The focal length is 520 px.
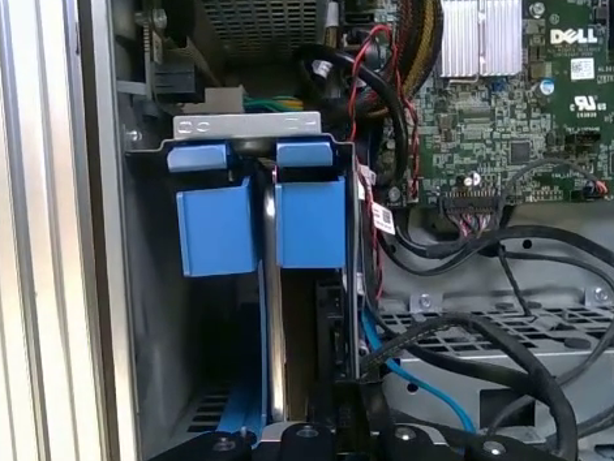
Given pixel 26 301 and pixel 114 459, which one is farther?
pixel 26 301

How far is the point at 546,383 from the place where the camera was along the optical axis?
0.572 feet

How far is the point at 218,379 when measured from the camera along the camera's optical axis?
25.9 centimetres

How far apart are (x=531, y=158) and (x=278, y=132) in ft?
0.64

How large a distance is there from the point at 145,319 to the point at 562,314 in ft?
0.75

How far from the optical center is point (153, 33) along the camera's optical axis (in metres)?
0.17

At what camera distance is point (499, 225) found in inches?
11.82

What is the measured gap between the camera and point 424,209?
30.0 centimetres

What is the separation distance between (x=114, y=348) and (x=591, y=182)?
26.7cm

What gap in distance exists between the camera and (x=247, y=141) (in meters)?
0.16

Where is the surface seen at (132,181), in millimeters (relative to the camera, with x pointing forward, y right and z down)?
(154, -52, -15)

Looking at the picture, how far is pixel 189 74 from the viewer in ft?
0.57

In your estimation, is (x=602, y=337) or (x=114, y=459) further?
(x=602, y=337)

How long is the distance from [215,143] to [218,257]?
3.4cm

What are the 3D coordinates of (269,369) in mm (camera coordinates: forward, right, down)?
(172, -13, 47)

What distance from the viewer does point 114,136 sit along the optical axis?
145 mm

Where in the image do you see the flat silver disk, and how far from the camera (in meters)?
[275,340], 0.169 meters

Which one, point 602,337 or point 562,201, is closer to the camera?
point 602,337
